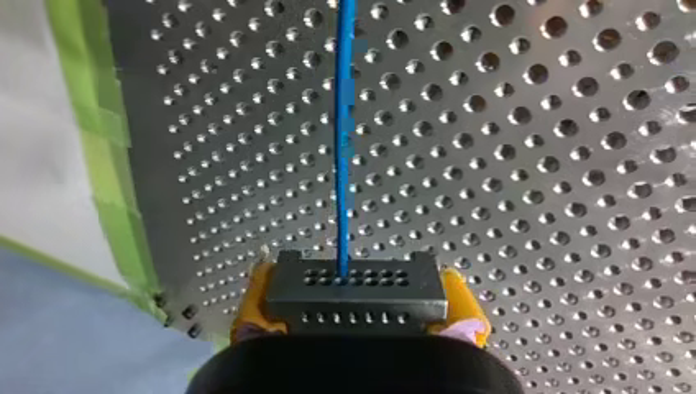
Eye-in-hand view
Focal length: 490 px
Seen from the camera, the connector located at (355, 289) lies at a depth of 11.3 cm.
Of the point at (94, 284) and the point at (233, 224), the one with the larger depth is the point at (94, 284).
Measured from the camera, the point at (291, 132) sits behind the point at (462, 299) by 15.5 cm.
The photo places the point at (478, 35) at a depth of 20.5 cm.
